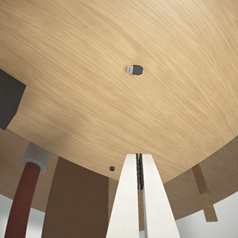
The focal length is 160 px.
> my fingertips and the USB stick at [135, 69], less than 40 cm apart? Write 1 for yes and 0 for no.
1
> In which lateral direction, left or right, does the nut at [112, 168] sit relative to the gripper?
Left.
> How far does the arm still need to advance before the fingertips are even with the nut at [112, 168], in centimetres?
19.6 cm.
